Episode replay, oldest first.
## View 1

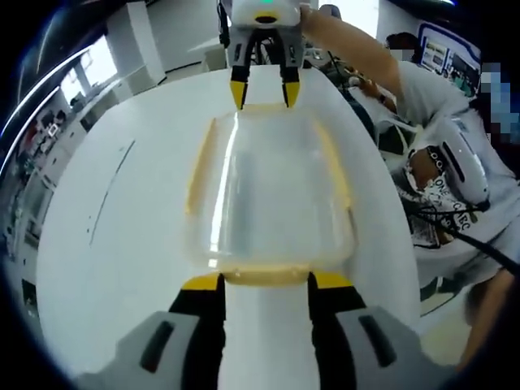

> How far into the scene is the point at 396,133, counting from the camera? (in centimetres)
70.4
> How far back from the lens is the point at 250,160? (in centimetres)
25.1
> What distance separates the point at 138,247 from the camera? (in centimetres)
19.6
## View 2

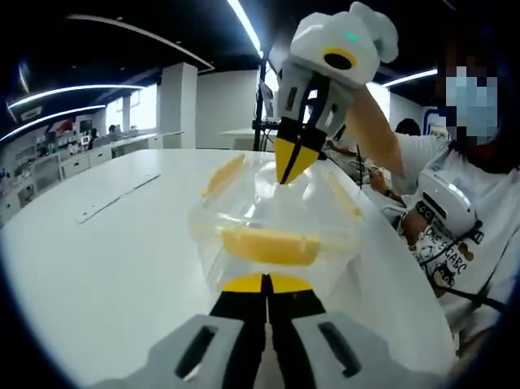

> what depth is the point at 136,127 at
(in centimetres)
436.1
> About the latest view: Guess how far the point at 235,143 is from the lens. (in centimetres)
242.7
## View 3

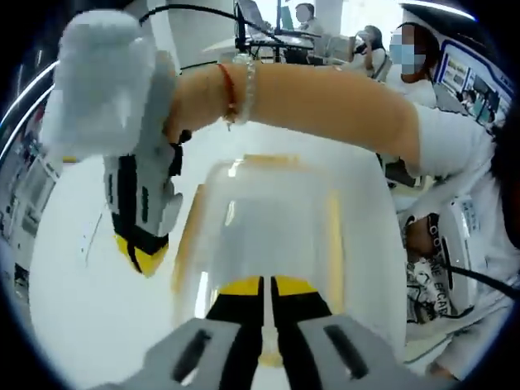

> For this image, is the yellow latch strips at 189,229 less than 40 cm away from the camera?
yes
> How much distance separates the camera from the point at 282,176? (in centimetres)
28.7
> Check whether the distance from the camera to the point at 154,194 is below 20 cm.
yes
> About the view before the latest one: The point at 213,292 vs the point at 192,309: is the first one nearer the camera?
no
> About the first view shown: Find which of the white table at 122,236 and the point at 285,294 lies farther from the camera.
white table at 122,236
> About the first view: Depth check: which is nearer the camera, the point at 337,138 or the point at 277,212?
point at 277,212
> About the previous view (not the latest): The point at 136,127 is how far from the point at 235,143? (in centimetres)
464.5
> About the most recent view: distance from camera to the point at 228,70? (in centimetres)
11.2
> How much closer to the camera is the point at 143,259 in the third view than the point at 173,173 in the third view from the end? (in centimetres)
15.6
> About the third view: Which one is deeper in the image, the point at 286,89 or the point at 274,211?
point at 274,211
